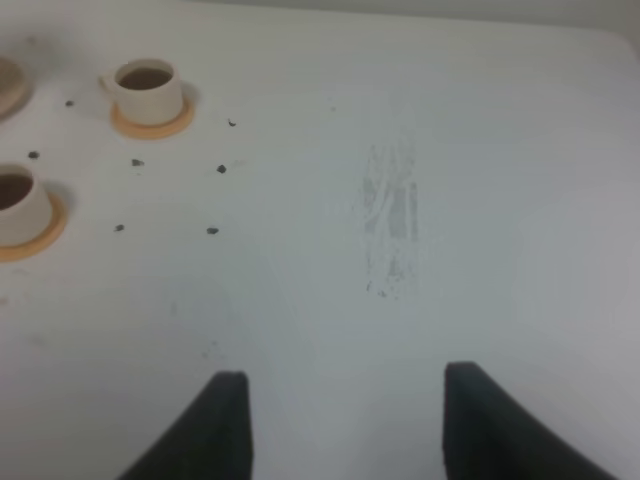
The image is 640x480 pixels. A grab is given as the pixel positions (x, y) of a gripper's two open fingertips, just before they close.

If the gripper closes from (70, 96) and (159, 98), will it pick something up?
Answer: No

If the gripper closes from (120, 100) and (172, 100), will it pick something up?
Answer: No

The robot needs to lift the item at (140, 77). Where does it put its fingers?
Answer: [[98, 112], [195, 96]]

